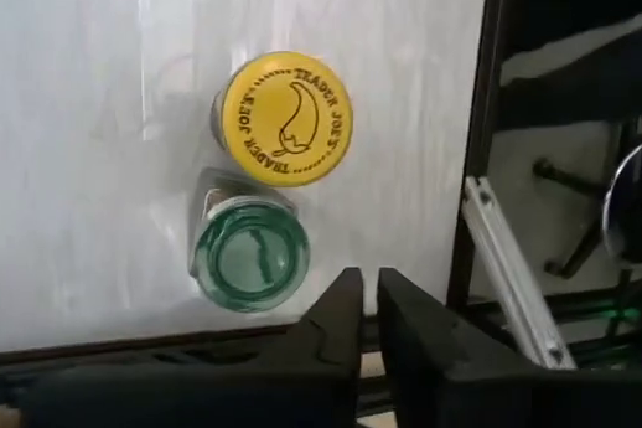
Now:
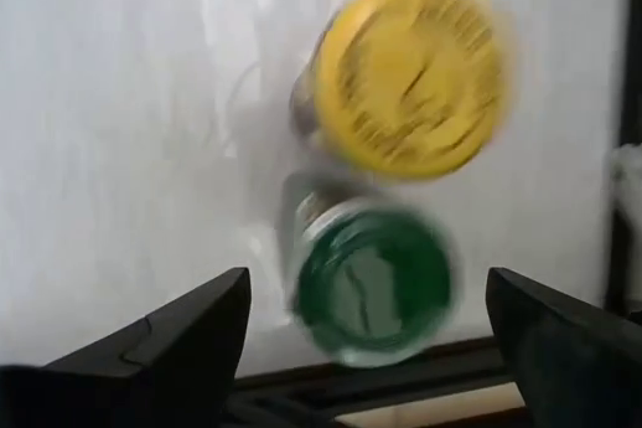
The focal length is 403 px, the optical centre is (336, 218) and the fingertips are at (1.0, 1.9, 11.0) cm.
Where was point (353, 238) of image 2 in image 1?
[238, 221]
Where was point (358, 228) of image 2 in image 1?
[243, 215]
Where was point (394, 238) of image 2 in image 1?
[268, 225]
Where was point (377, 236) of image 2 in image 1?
[256, 222]
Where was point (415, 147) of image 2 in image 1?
[285, 165]
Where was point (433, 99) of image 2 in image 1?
[299, 136]
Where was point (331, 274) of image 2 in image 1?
[220, 244]
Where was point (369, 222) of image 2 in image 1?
[252, 212]
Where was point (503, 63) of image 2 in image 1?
[347, 118]
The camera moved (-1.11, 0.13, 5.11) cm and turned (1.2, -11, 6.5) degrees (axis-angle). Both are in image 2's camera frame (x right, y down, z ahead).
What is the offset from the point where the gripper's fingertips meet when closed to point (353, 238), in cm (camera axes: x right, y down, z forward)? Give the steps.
In image 1: (238, 221)
Lens distortion: small
With the camera's turn undone = (238, 221) rotated by (-1.2, 11, -6.5) degrees = (318, 236)
Disparity in x = 318 − 353 = -35 px
Pixels from centre = 318 − 336 = -18 px
Depth = (focal length × move right − pixels from centre × move ahead) ÷ disparity = (403 × (-1.11) − (-18) × 5.11) ÷ (-35) = (-447.33 − (-91.98)) ÷ (-35) = -355.35 ÷ (-35) = 10.2 cm
Right of the camera = (x − centre x) × depth ÷ focal length = (353 − 336) × 10.2 ÷ 403 = 0.4 cm
Down from the camera = (y − centre y) × depth ÷ focal length = (238 − 218) × 10.2 ÷ 403 = 0.5 cm
Offset = (right, down, depth) − fingertips = (0.4, 0.5, 10.2) − (1.0, 1.9, 11.0) = (-0.6, -1.4, -0.8) cm
Would the fingertips close on that exact spot? maybe
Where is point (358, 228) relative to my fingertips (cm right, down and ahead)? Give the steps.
In image 1: (243, 215)
Lens distortion: small
With the camera's turn undone = (243, 215) rotated by (-1.2, 11, -6.5) degrees = (323, 229)
Disparity in x = 323 − 358 = -35 px
Pixels from centre = 323 − 336 = -13 px
Depth = (focal length × move right − pixels from centre × move ahead) ÷ disparity = (403 × (-1.11) − (-13) × 5.11) ÷ (-35) = (-447.33 − (-66.43)) ÷ (-35) = -380.9 ÷ (-35) = 10.9 cm
Right of the camera = (x − centre x) × depth ÷ focal length = (358 − 336) × 10.9 ÷ 403 = 0.6 cm
Down from the camera = (y − centre y) × depth ÷ focal length = (228 − 218) × 10.9 ÷ 403 = 0.3 cm
Offset = (right, down, depth) − fingertips = (0.6, 0.3, 10.9) − (1.0, 1.9, 11.0) = (-0.4, -1.6, -0.1) cm
Would the fingertips close on that exact spot? maybe
